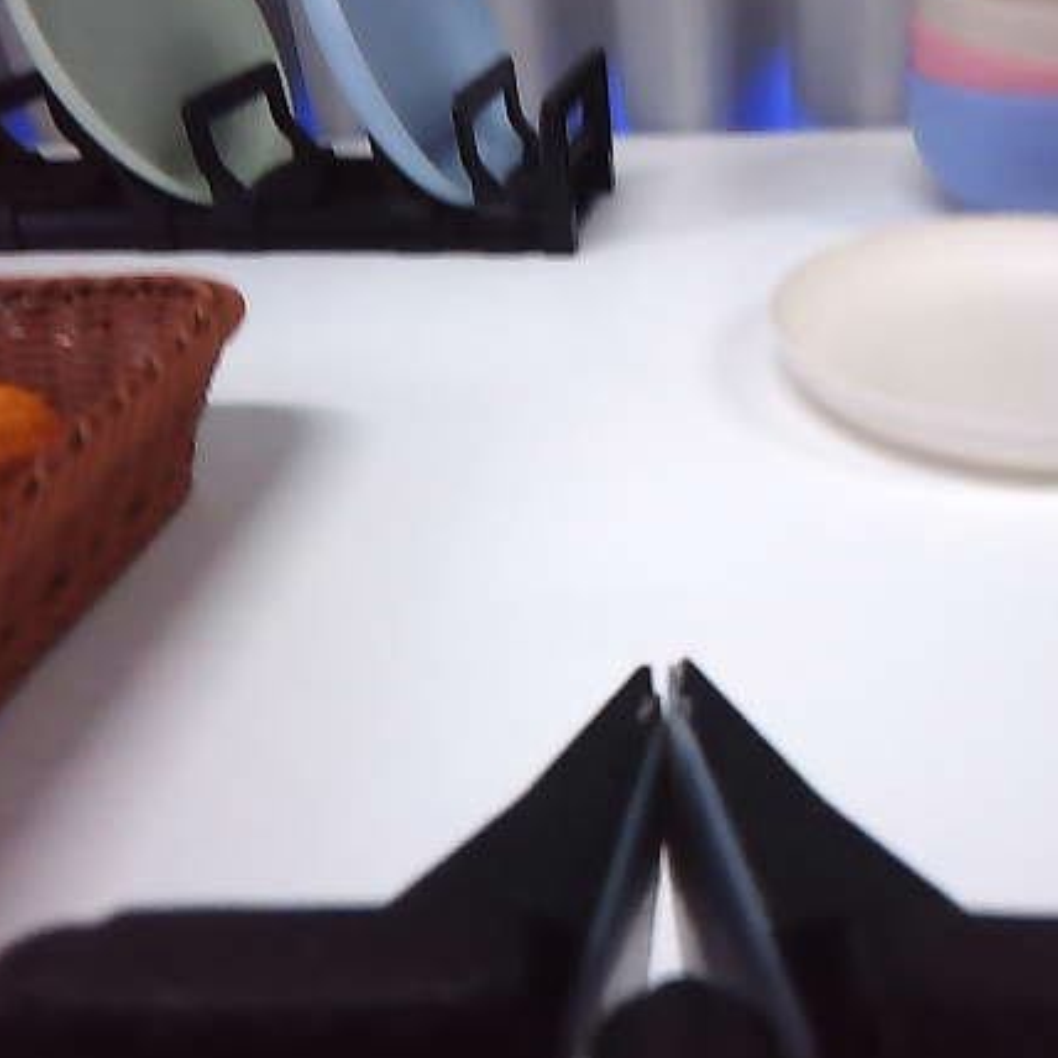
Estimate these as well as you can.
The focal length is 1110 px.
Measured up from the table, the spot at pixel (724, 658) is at 0.0 cm.
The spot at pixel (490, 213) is 2.1 cm above the table.
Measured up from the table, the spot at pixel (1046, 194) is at 2.8 cm.
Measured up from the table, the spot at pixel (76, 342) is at 4.8 cm.
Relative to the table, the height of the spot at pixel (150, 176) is 4.6 cm.
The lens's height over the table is 20.4 cm.
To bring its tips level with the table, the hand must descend 11.4 cm.
